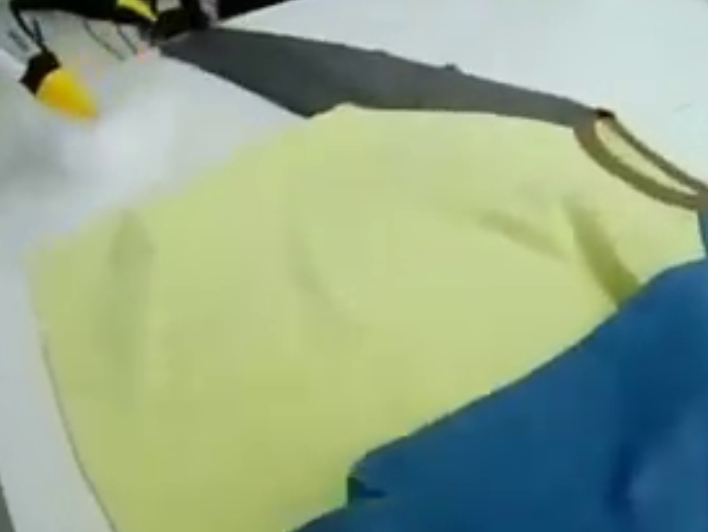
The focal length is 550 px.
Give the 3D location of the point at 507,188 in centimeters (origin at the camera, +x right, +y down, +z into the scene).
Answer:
(9.5, -5.1, 33.5)

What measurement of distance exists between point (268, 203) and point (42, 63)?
0.21 m

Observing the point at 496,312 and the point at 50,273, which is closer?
the point at 496,312

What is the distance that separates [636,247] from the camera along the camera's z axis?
0.29 m

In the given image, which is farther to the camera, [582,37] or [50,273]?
[582,37]

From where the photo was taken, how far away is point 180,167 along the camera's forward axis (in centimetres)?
38.8

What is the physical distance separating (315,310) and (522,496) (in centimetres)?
13.4

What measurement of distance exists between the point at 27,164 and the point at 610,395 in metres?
0.49

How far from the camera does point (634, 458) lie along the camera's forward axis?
19.7 cm

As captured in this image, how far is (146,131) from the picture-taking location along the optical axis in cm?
44.1

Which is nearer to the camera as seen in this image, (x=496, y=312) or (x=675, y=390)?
(x=675, y=390)

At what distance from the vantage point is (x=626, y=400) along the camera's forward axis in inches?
8.45

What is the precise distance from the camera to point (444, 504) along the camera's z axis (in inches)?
7.69

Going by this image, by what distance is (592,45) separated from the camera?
0.54m

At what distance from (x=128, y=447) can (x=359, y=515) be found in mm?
147

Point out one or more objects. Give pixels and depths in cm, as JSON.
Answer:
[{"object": "dark sleeve", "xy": [325, 68], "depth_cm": 49.2}, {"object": "blue sleeve", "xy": [571, 483], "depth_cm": 19.8}, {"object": "yellow shirt", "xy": [299, 328], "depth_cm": 26.6}]

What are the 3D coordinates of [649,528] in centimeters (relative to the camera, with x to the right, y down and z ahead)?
(11.9, 9.8, 17.7)

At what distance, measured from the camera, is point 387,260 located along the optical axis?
29.5 centimetres
